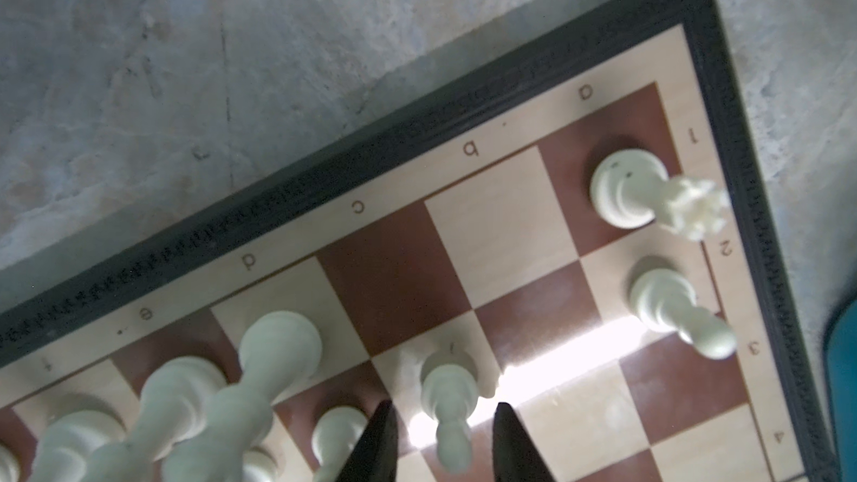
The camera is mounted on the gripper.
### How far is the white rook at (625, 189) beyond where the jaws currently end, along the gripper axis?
16 millimetres.

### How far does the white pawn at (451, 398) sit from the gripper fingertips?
6 millimetres.

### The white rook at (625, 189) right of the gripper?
Yes.

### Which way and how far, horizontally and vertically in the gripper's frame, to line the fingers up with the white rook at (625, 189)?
Right by 43 millimetres and up by 53 millimetres.

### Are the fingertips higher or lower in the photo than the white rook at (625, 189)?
Lower.

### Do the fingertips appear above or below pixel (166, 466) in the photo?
Above.

